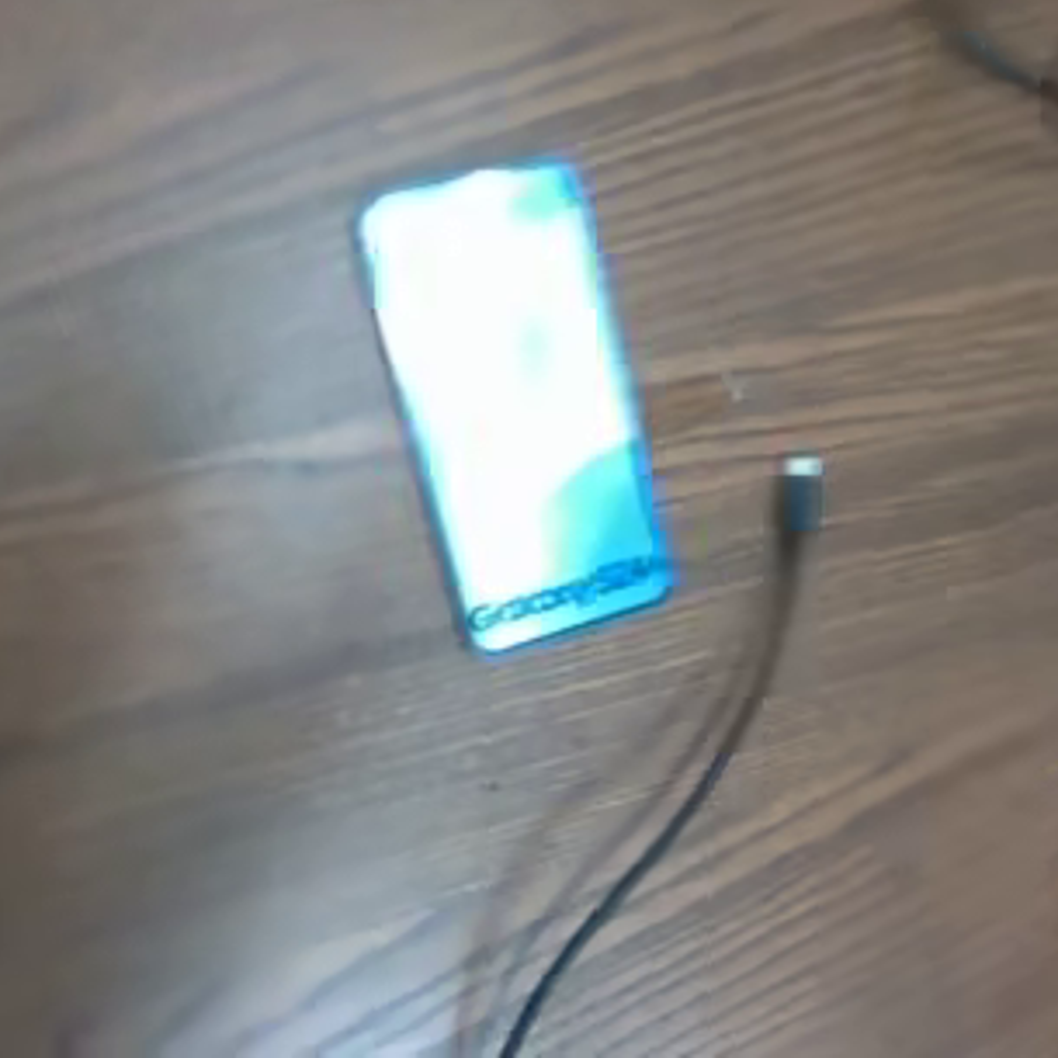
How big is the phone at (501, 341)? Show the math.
Physical size ≈ 15.9 cm
Endpoints: (461, 178), (572, 629)
Apparent size = √((572 − 461)² + (629 − 178)²) = 464 px
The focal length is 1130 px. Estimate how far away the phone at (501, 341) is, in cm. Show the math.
Distance from the camera = focal length × physical size / apparent size = 1130 × 15.9 / 464 = 38.7 cm
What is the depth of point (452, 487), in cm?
38.3
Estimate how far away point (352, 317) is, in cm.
37.8
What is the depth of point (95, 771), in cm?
35.1
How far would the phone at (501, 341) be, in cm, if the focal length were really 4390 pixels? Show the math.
Distance from the camera = focal length × physical size / apparent size = 4390 × 15.9 / 464 = 150.4 cm
